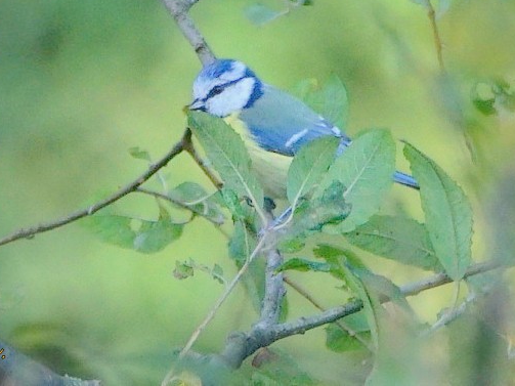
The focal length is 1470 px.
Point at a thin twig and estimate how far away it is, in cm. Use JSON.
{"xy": [217, 305], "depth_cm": 63.2}
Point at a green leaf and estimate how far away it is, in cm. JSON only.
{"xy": [443, 213], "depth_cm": 64.5}
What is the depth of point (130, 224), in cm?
82.9
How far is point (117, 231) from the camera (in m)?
0.82
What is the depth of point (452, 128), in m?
0.58
